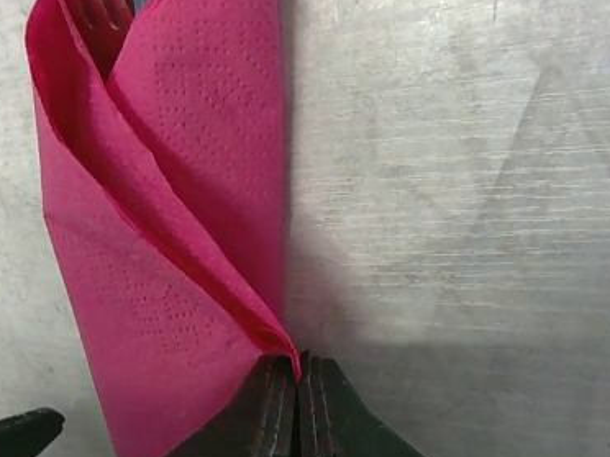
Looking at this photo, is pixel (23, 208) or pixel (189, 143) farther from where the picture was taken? pixel (23, 208)
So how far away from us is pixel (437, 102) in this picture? around 4.7 inches
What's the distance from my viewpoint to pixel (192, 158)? around 5.4 inches
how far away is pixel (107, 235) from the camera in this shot around 5.8 inches
